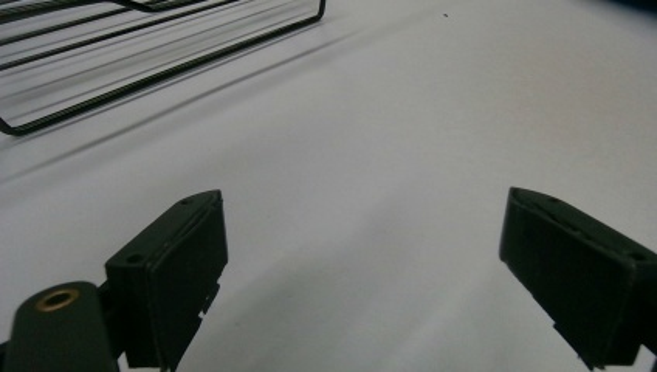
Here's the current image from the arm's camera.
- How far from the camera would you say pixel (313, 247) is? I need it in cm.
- 14.3 centimetres
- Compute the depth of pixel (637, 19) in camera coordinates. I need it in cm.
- 29.6 centimetres
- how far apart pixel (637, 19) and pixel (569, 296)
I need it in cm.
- 35.9 centimetres
